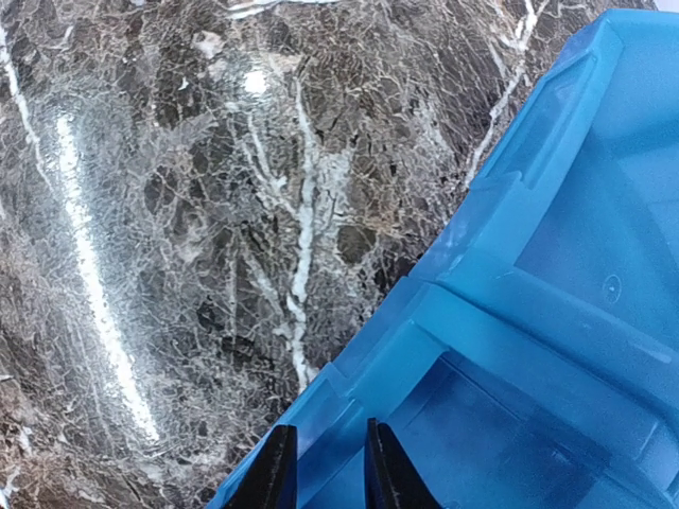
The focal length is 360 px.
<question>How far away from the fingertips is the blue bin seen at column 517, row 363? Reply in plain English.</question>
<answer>Roughly 54 mm.</answer>
